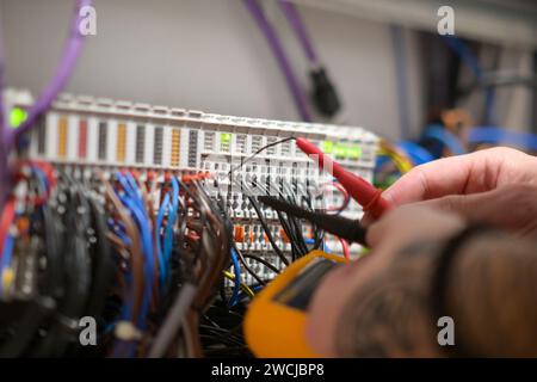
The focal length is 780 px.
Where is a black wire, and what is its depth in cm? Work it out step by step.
Position in the image: (267, 230)
Endpoints: (250, 196), (285, 264)
Size in pixels = sqrt((285 - 250)^2 + (264 - 196)^2) = 76 px
Real size: about 4.6 cm
Depth = focal length * real size / size in pixels = 780 * 4.6 / 76 = 47.2 cm
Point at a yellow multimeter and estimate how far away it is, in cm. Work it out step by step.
Position in the image: (286, 308)
Endpoints: (259, 356), (320, 251)
Size in pixels = sqrt((320 - 259)^2 + (356 - 251)^2) = 121 px
Real size: about 6.3 cm
Depth = focal length * real size / size in pixels = 780 * 6.3 / 121 = 40.6 cm
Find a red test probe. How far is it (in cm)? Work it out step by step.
Position in the image: (349, 180)
Endpoints: (296, 139), (386, 210)
Size in pixels = sqrt((386 - 296)^2 + (210 - 139)^2) = 115 px
Real size: about 6.4 cm
Depth = focal length * real size / size in pixels = 780 * 6.4 / 115 = 43.4 cm
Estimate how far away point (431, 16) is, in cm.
71.1
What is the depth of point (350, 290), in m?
0.373
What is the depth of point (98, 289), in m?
0.394
